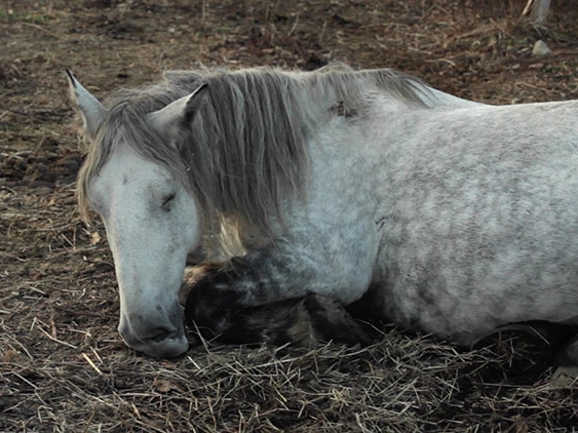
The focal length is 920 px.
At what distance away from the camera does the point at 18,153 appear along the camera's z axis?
5.89 meters

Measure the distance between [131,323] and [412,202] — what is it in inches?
47.8

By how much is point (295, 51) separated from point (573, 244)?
193 inches

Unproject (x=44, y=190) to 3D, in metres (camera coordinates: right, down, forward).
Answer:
(-1.46, -0.16, 5.45)

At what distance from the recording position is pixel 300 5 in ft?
31.3

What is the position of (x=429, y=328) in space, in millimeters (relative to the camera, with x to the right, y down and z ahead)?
(560, 448, 3659)

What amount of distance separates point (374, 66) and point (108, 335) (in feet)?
14.5

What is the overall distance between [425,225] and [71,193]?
2527 mm

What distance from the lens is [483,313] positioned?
352 centimetres

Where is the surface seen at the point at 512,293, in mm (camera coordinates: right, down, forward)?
(840, 291, 3456)

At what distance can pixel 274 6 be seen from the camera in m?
9.27

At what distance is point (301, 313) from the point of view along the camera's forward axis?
3623 mm

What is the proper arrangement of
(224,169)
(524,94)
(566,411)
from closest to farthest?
1. (566,411)
2. (224,169)
3. (524,94)

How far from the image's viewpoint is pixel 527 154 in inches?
139

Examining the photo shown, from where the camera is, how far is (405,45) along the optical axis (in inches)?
326

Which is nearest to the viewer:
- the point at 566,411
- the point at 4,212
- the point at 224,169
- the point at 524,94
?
the point at 566,411

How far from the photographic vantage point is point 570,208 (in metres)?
3.38

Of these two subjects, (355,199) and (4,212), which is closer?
(355,199)

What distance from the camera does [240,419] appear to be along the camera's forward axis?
10.4ft

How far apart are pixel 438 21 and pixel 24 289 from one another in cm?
592

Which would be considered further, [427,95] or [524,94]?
[524,94]

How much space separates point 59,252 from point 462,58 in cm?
431

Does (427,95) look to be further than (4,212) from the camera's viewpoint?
No
